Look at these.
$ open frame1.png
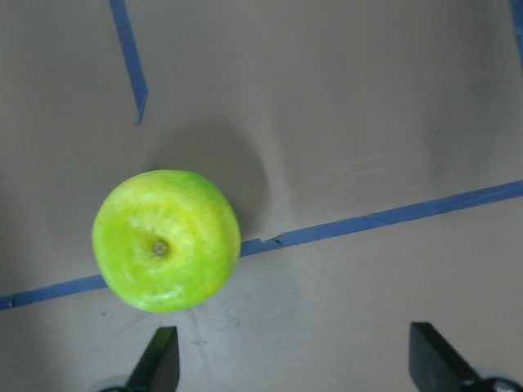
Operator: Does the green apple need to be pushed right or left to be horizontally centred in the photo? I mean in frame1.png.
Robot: right
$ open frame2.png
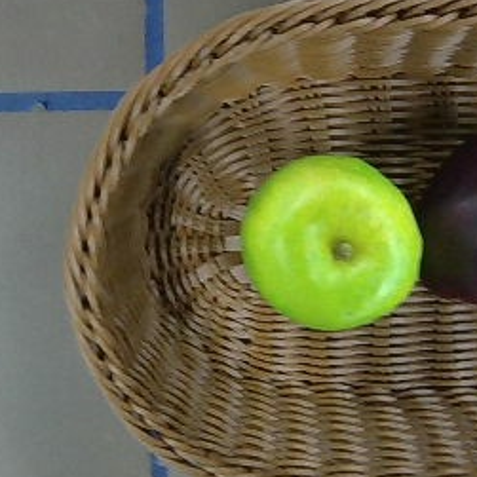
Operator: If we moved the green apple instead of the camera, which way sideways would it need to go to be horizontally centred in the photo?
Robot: left
